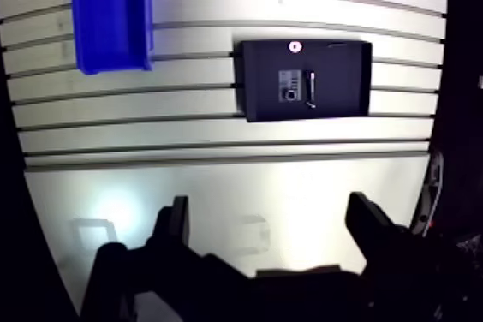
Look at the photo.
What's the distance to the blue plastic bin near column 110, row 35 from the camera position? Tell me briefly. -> The camera is 46.1 centimetres from the blue plastic bin near column 110, row 35.
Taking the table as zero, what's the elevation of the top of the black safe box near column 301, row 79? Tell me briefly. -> It reaches 3.2 centimetres.
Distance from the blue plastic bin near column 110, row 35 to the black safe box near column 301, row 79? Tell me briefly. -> They're about 30.5 centimetres apart.
